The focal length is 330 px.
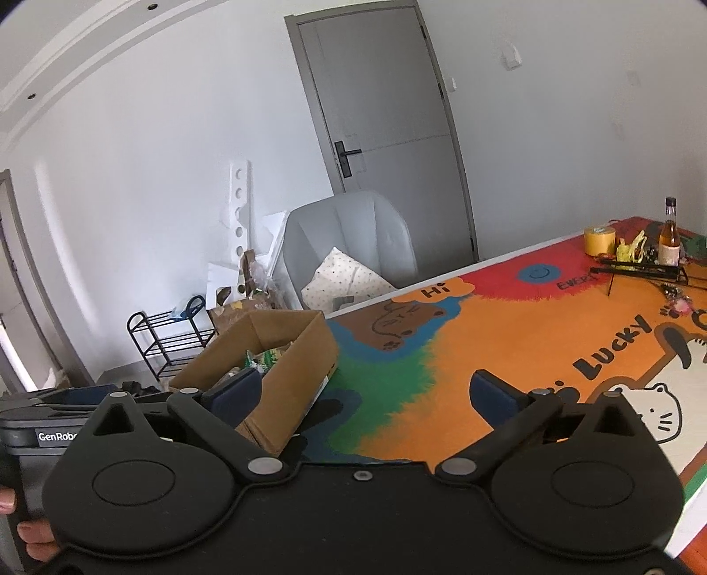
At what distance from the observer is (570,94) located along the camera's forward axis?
2.794ft

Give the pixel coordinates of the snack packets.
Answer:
(265, 358)

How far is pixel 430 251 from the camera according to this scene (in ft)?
7.181

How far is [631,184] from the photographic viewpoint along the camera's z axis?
0.751 m

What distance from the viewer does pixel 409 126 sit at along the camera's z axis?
6.115 feet

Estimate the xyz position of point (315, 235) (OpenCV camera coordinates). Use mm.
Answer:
(-175, -210, 1206)

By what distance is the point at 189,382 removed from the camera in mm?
407

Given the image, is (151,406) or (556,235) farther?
(556,235)

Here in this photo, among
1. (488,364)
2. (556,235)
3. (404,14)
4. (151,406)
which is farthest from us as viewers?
(404,14)

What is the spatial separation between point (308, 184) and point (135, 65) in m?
1.546

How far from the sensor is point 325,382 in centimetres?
46.6

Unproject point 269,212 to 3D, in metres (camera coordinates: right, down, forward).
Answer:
(-0.562, -0.486, 1.916)

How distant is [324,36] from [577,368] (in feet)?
6.994

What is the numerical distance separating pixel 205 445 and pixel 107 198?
2.446 m

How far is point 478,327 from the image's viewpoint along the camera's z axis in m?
0.497

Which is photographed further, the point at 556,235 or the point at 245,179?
the point at 245,179

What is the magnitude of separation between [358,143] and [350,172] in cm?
19.0

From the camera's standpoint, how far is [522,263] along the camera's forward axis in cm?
65.7
